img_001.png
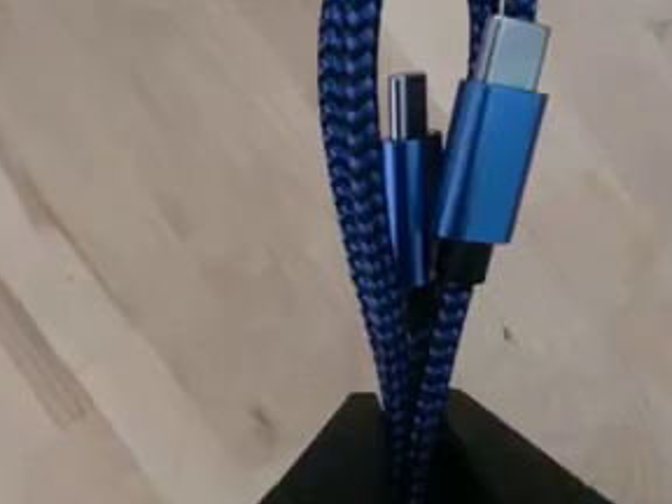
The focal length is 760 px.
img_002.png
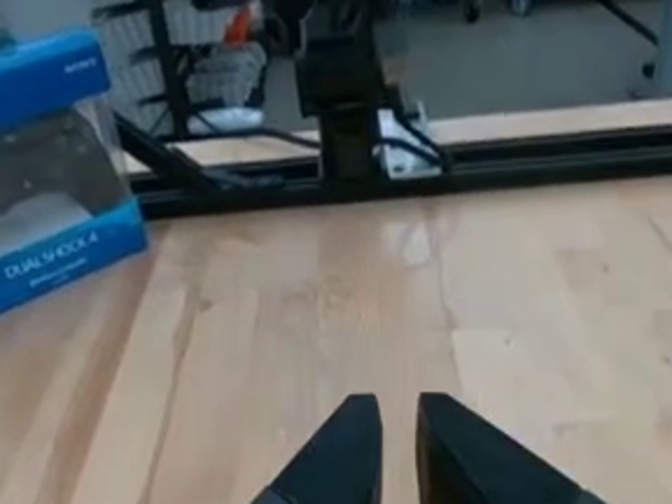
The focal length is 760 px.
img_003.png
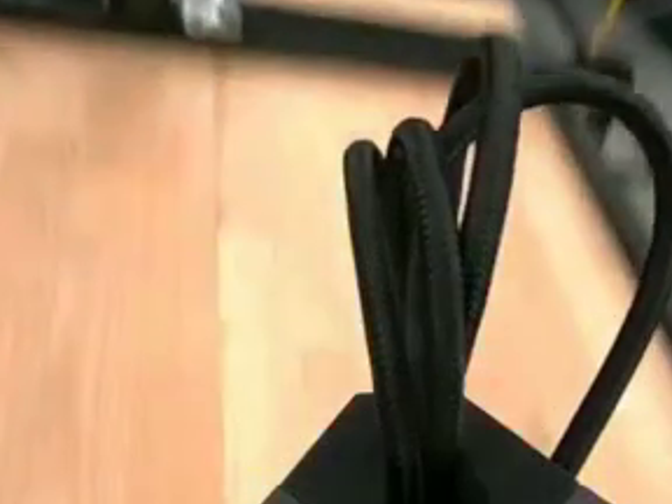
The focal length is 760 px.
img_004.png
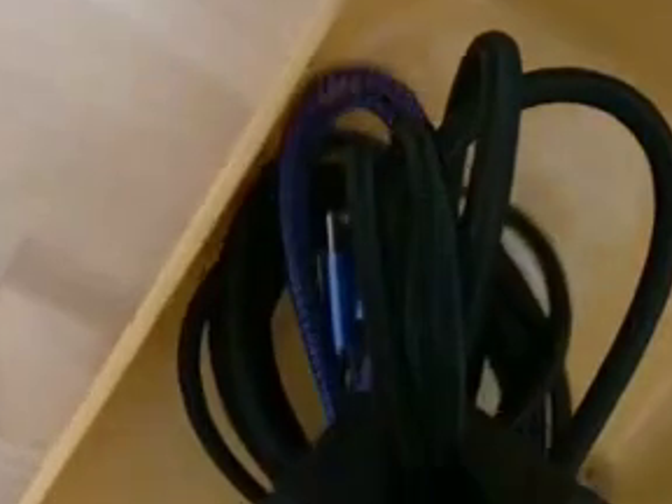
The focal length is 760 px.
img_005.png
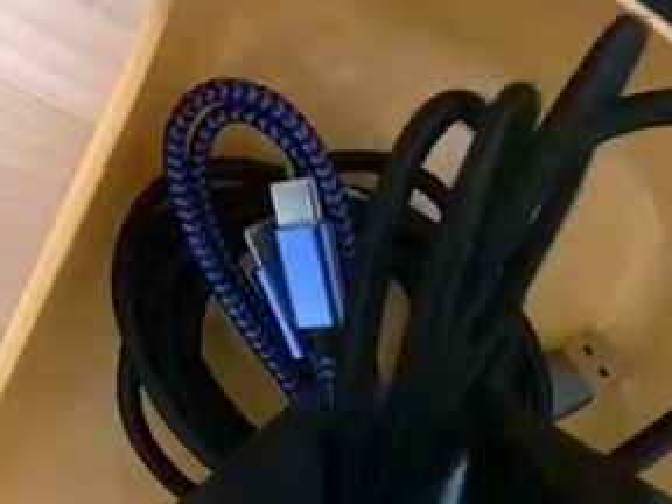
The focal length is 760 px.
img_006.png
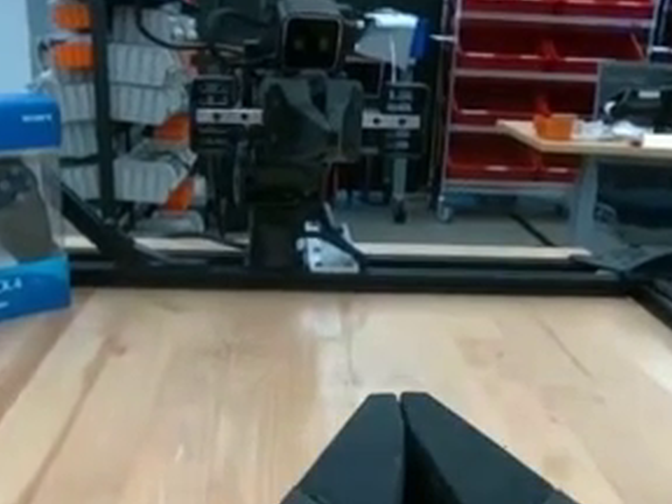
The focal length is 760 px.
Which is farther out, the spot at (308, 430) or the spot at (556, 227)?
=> spot at (556, 227)
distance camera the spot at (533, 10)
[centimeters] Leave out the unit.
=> 397.4
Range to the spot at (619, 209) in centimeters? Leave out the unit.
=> 313.1
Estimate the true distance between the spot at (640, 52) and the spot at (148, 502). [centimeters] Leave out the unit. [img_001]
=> 32.9
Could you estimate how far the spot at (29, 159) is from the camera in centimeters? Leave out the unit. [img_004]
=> 14.7
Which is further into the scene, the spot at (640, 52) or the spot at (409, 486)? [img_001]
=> spot at (640, 52)
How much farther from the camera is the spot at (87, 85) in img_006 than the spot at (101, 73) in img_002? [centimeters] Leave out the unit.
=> 200.9
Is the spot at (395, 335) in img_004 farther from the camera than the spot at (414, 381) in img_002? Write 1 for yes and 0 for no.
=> 0
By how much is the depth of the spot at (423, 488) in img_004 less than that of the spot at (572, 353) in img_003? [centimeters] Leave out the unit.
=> 39.1
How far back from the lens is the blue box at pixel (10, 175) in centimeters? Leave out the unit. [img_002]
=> 57.0
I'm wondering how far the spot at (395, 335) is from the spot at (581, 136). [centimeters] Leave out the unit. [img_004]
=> 8.1
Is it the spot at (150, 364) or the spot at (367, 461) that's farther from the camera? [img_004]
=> spot at (150, 364)
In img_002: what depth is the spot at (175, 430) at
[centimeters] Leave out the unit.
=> 45.9
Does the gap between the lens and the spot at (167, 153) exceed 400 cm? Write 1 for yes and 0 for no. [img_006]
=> 0
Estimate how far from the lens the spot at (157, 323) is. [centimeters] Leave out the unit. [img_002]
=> 56.2
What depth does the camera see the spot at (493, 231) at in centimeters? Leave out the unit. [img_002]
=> 63.1
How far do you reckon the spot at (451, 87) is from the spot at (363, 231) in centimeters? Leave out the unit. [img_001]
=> 28.1
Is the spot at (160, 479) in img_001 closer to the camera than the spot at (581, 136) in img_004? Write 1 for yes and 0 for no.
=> 0
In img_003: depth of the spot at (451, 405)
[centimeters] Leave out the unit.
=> 8.9
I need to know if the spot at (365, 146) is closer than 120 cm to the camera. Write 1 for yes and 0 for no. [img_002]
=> 1
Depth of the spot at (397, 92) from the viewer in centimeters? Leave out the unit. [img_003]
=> 64.7
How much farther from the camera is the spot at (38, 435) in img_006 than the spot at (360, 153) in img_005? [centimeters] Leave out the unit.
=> 31.0
